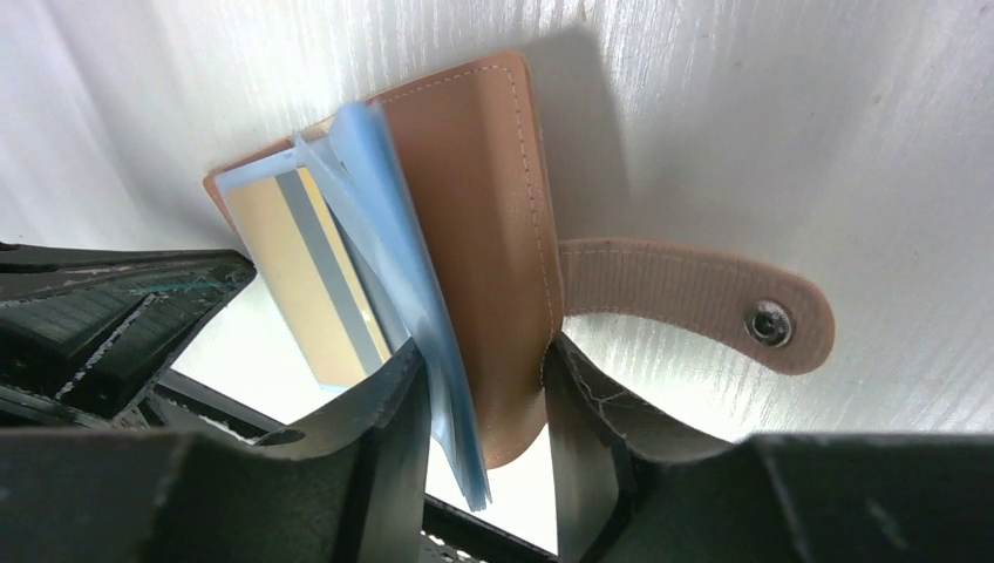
Tell me whether the jaws would still fall short of the leather near column 461, row 114 once pushed 3cm along their axis. Answer in JSON.
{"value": false}

